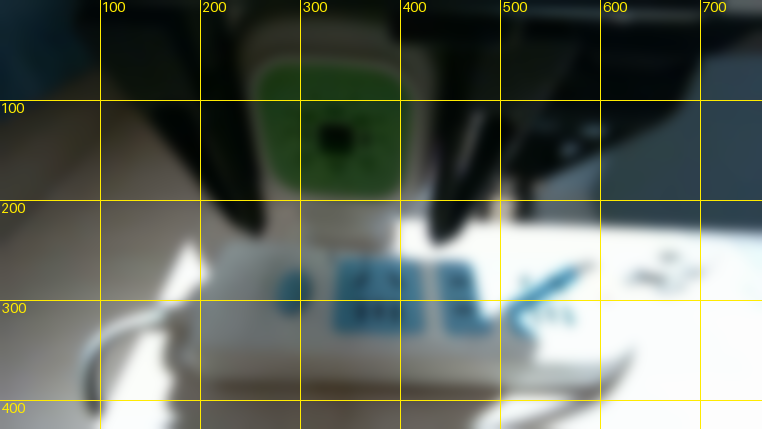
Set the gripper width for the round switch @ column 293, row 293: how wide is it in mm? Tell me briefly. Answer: Maybe 13mm.
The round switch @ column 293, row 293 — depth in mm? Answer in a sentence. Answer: I'd estimate 151mm.
